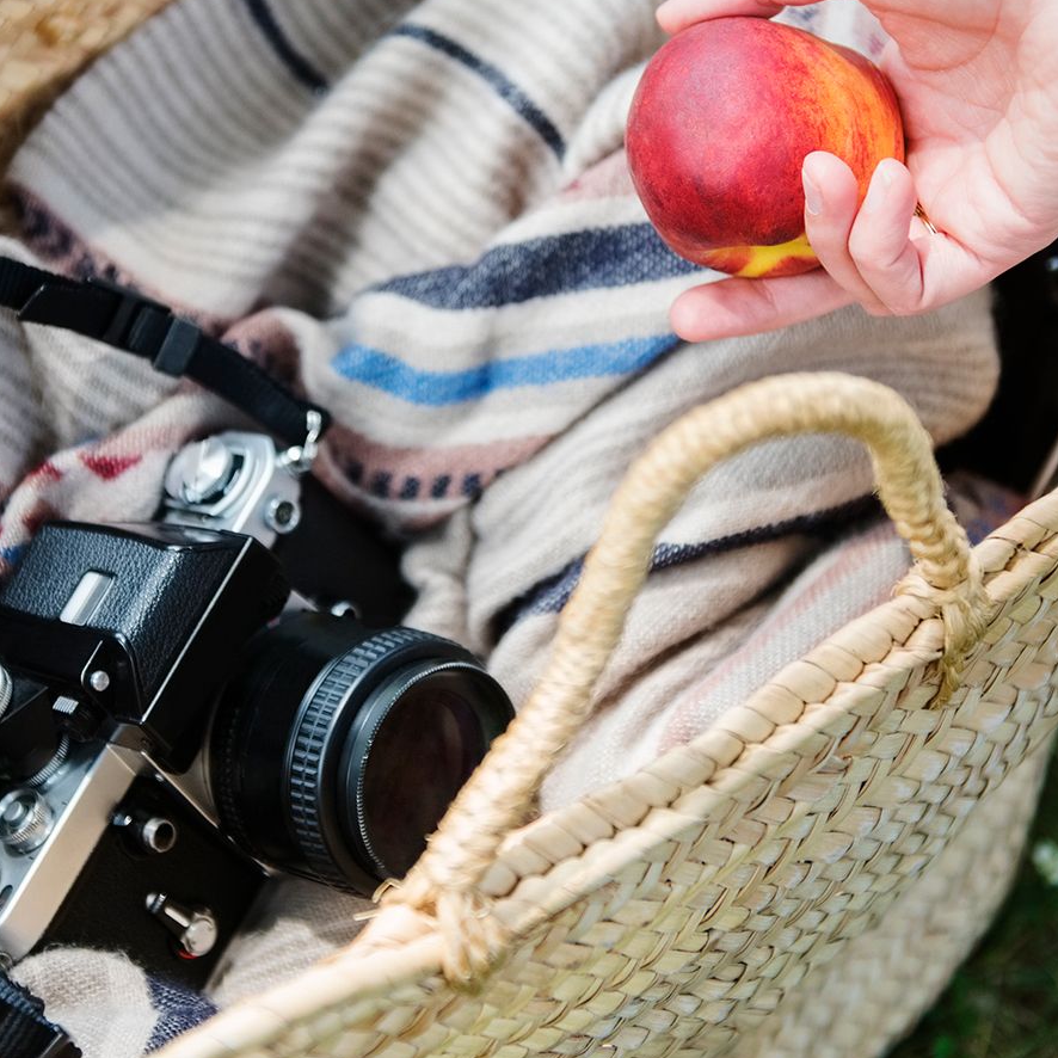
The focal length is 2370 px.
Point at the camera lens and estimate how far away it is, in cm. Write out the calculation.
Pixel: (346, 744)
Edges: (220, 818), (480, 665)
Span in the image = sqrt((480 - 220)**2 + (818 - 665)**2) = 302 px
Real span ~ 7.1 cm
Depth = focal length * real span / span in the image = 2370 * 7.1 / 302 = 55.7 cm
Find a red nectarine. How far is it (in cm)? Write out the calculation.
Pixel: (750, 137)
Edges: (652, 221), (850, 49)
Span in the image = sqrt((850 - 652)**2 + (221 - 49)**2) = 262 px
Real span ~ 6.4 cm
Depth = focal length * real span / span in the image = 2370 * 6.4 / 262 = 57.9 cm
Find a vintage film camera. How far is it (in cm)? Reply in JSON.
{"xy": [194, 723], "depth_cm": 58.2}
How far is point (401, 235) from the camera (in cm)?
69.9
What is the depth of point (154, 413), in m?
0.664
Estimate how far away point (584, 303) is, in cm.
64.9
